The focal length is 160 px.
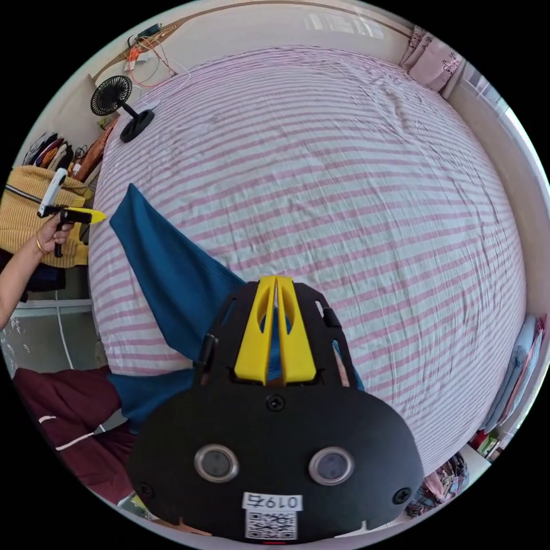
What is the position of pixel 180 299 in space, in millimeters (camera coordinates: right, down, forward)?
(-160, 34, 235)

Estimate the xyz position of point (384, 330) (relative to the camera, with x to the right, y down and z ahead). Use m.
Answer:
(0.170, 0.081, 0.214)

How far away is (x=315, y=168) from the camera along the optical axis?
23.2 centimetres

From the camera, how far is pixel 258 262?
0.235 metres

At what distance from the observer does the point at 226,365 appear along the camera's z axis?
61 millimetres

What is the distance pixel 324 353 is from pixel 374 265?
0.684ft

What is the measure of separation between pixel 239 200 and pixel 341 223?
166mm

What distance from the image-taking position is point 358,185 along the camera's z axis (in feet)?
0.737

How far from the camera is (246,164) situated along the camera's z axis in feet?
0.787

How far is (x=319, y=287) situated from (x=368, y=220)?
133 mm

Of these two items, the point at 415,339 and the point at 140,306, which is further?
the point at 140,306

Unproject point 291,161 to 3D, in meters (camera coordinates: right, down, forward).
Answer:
(0.026, -0.204, 0.234)

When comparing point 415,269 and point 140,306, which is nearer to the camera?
point 415,269

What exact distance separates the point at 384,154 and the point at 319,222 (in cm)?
22.2

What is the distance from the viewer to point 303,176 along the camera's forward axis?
0.233m

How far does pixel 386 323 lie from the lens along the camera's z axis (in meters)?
0.214

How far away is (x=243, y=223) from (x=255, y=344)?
8.23 inches

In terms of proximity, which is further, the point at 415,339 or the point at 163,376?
the point at 163,376

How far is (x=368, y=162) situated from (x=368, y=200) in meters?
0.086

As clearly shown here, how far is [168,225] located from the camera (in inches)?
9.55

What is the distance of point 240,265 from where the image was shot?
0.778 ft
